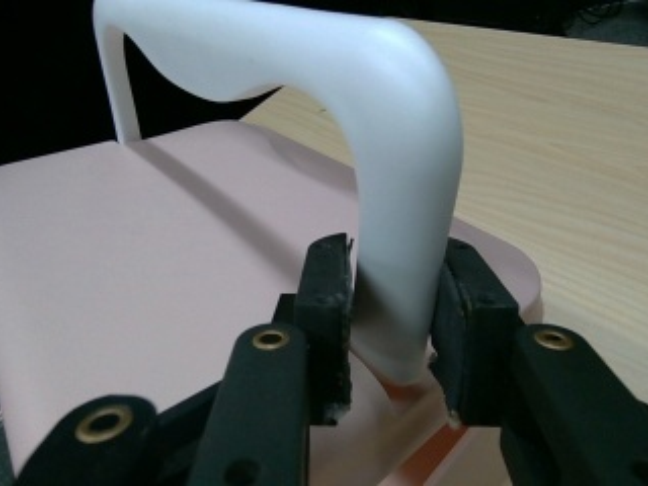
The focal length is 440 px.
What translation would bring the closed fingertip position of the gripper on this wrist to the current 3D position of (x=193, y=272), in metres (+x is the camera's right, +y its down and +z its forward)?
(-0.062, 0.004, 0.050)

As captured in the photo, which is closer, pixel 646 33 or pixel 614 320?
pixel 614 320

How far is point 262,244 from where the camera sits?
0.569ft

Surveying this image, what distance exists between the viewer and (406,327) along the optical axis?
3.67 inches

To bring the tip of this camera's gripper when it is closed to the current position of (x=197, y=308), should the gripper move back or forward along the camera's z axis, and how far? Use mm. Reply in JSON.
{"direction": "forward", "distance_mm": 27}

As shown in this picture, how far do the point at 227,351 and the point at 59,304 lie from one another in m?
0.06

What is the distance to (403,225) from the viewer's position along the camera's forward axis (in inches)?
3.20

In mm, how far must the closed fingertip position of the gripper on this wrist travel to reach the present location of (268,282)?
53

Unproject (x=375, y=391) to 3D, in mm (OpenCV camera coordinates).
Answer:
(12, 35, 102)

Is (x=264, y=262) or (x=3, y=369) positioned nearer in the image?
(x=3, y=369)

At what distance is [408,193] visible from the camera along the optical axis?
78 millimetres

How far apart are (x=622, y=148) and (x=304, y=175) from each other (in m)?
0.29

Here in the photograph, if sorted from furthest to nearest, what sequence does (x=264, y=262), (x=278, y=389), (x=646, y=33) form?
1. (x=646, y=33)
2. (x=264, y=262)
3. (x=278, y=389)

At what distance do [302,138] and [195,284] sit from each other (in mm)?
390

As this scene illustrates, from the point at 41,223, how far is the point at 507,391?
192 millimetres

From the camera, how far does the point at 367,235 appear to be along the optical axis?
86 mm

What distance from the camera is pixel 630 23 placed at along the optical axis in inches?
58.05

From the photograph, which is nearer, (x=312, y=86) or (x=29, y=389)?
(x=312, y=86)

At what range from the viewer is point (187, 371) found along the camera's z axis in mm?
110

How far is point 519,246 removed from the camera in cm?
32.6

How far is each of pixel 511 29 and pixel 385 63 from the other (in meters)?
1.76

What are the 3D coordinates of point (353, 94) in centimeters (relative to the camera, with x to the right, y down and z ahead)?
(0.5, -2.6, 7.5)

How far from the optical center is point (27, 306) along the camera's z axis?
0.464ft

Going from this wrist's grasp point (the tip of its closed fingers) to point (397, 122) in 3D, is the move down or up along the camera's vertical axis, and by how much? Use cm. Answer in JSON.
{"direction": "up", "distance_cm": 2.6}

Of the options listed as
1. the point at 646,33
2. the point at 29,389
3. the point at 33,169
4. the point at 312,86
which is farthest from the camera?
the point at 646,33

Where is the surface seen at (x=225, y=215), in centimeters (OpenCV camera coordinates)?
(-4.2, -1.2, 19.1)

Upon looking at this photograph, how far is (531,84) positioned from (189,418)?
0.49m
